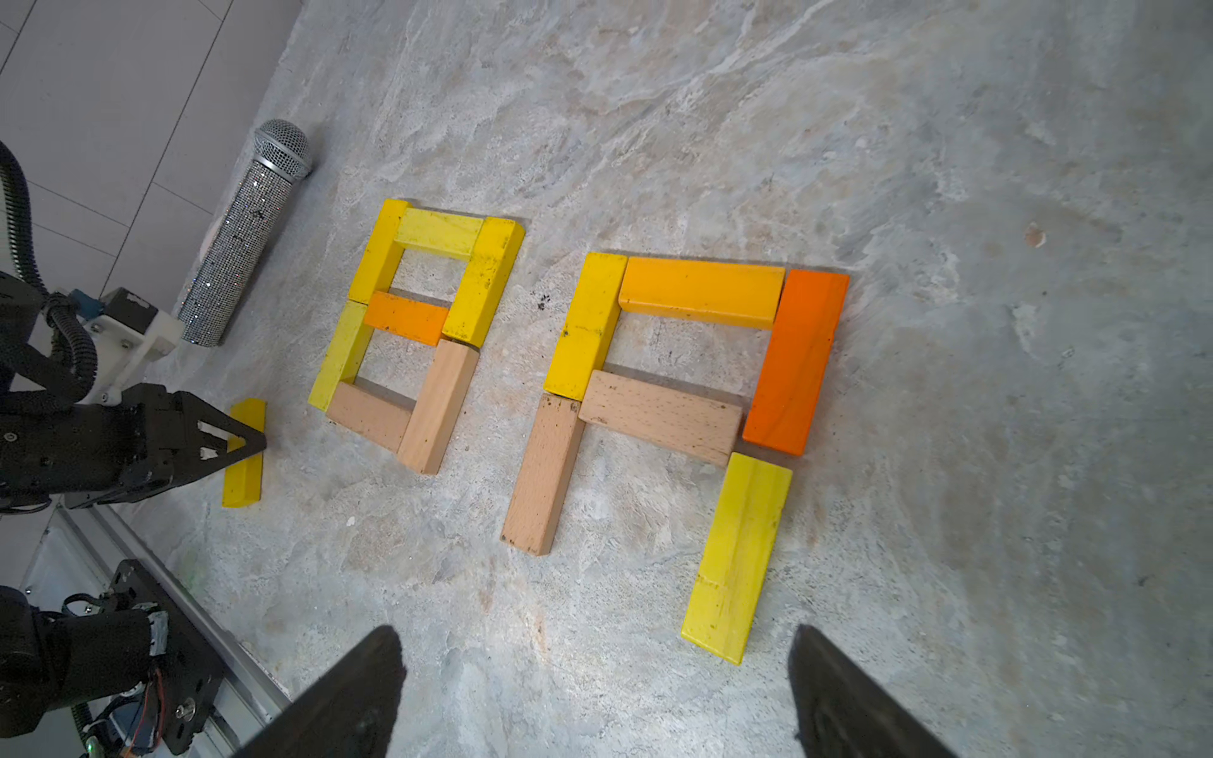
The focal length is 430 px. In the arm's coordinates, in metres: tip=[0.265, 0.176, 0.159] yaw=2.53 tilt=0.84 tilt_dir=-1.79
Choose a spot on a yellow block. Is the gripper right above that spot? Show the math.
Yellow block: at (739, 546)
Spot straight below the gripper: (695, 587)
Error right in the picture: about 0.023 m
Error up in the picture: about 0.018 m
Picture right, in the arm's axes = (cos(yaw), sin(yaw)) = (cos(2.53), sin(2.53)) = (-0.819, 0.574)
Picture up, in the arm's axes = (-sin(yaw), cos(yaw)) = (-0.574, -0.819)
Move = error right * picture right + error up * picture up = 0.023 * (-0.819, 0.574) + 0.018 * (-0.574, -0.819) = (-0.029, -0.002) m
New position = tip + move = (0.265, 0.176) + (-0.029, -0.002) = (0.236, 0.174) m
Length of the move = sqrt((-0.029)^2 + (-0.002)^2) = 0.029 m
Lined up (within 0.02 m)? 0.029 >= 0.02, so no
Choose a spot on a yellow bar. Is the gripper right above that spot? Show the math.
Yellow bar: at (697, 290)
Spot straight below the gripper: (695, 587)
Error right in the picture: about 0.012 m
Error up in the picture: about 0.151 m
Picture right, in the arm's axes = (cos(yaw), sin(yaw)) = (cos(2.53), sin(2.53)) = (-0.819, 0.574)
Picture up, in the arm's axes = (-sin(yaw), cos(yaw)) = (-0.574, -0.819)
Move = error right * picture right + error up * picture up = 0.012 * (-0.819, 0.574) + 0.151 * (-0.574, -0.819) = (-0.097, -0.117) m
New position = tip + move = (0.265, 0.176) + (-0.097, -0.117) = (0.168, 0.059) m
Length of the move = sqrt((-0.097)^2 + (-0.117)^2) = 0.152 m
Lined up (within 0.02 m)? 0.152 >= 0.02, so no
